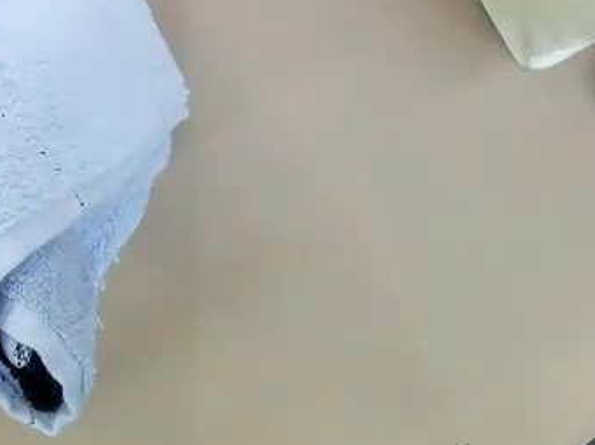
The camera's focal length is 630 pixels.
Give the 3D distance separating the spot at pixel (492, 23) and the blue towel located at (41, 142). approximately 26.9 centimeters
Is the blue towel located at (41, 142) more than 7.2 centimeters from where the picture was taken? yes
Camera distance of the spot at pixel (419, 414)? approximately 38.3 centimeters
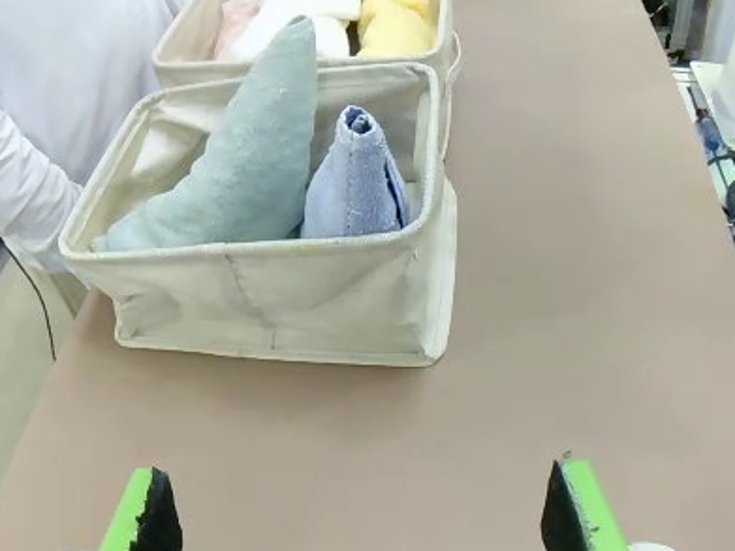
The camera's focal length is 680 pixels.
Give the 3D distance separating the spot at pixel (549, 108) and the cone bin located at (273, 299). approximately 42.1 centimeters
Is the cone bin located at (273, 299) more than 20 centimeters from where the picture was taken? yes
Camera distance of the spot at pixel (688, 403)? approximately 47.7 centimeters
